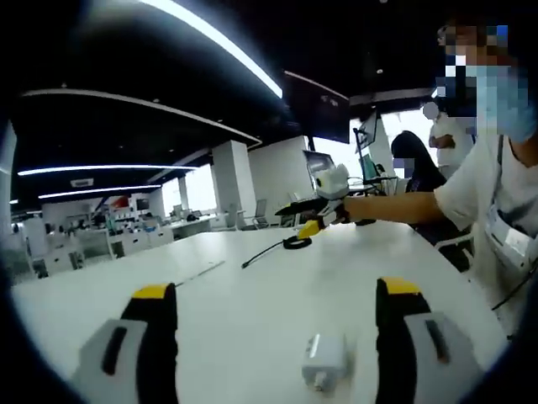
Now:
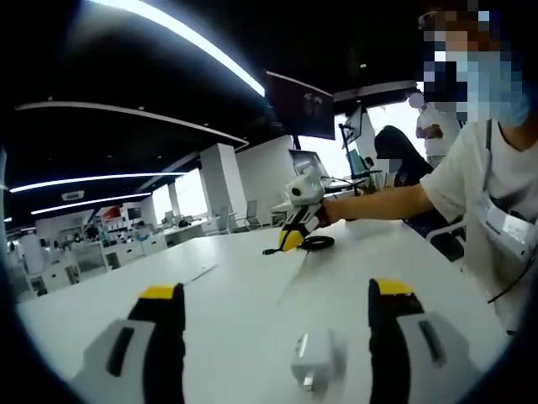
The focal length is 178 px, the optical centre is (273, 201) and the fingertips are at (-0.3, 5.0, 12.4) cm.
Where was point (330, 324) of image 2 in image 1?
[341, 326]
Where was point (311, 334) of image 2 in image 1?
[322, 335]
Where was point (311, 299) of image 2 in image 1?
[321, 300]
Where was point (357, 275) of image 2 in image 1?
[368, 279]
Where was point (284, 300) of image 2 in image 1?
[294, 300]
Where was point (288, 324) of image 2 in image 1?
[298, 324]
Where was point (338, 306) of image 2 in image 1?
[348, 308]
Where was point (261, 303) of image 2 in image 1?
[270, 302]
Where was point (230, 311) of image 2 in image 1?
[236, 309]
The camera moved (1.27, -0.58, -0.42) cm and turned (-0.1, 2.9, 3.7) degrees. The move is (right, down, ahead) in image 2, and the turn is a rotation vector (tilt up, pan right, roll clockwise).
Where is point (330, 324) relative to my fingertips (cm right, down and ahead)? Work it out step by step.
Same point in image 1: (341, 326)
Lens distortion: too large to triangulate
Depth by eye ≈ 17.6 cm
Right of the camera ≈ 7.3 cm
Down from the camera ≈ 15.4 cm
From the fingertips = (right, down, depth) − fingertips = (7.3, 15.4, 17.6) − (-0.3, 5.0, 12.4) = (7.6, 10.4, 5.2) cm
Is that point where the fingertips would close? no
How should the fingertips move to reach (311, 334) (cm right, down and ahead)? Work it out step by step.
Same point in image 1: (322, 335)
Lens distortion: too large to triangulate
Depth by eye ≈ 13.5 cm
Right of the camera ≈ 3.7 cm
Down from the camera ≈ 12.9 cm
From the fingertips = (right, down, depth) − fingertips = (3.7, 12.9, 13.5) − (-0.3, 5.0, 12.4) = (4.0, 7.9, 1.1) cm
Is that point where the fingertips would close? no
